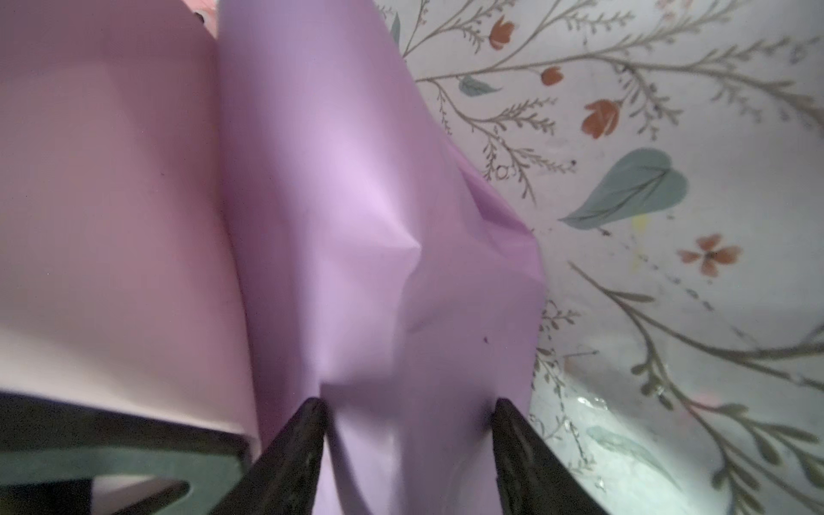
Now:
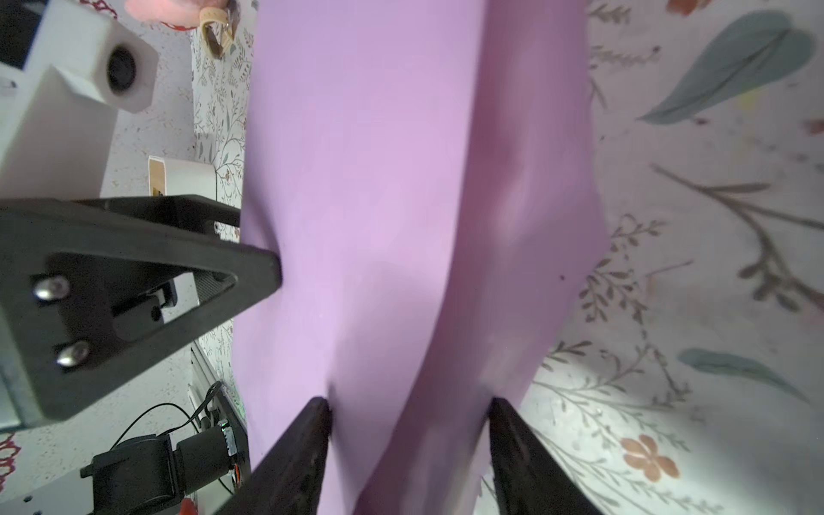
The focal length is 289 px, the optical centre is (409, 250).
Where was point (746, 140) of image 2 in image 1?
[637, 256]
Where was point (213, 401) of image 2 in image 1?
hidden
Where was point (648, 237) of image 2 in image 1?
[566, 324]
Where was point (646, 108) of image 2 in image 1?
[565, 212]
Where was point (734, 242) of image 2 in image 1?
[628, 342]
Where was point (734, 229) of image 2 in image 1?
[628, 330]
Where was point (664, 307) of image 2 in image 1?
[577, 386]
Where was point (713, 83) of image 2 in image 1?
[614, 202]
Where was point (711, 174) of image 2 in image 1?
[612, 280]
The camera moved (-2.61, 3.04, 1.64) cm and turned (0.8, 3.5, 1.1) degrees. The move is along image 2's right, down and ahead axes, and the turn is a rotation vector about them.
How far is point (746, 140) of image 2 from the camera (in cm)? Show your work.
Same point in image 1: (637, 256)
Lens distortion: small
With the camera's turn undone = (637, 256) rotated by (-0.8, -3.5, -1.1) degrees = (610, 256)
Disparity in x = 610 - 746 = -136 px
Pixels from centre = 610 - 409 = 201 px
Depth = (focal length · move right - pixels from centre · move ahead) / disparity = (289 · (-2.61) - 201 · 1.64) / (-136) = (-754.29 - 329.64) / (-136) = -1083.93 / (-136) = 8.0 cm
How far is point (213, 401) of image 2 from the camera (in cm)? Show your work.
Same point in image 1: hidden, so can't triangulate
Depth ≈ 47.0 cm
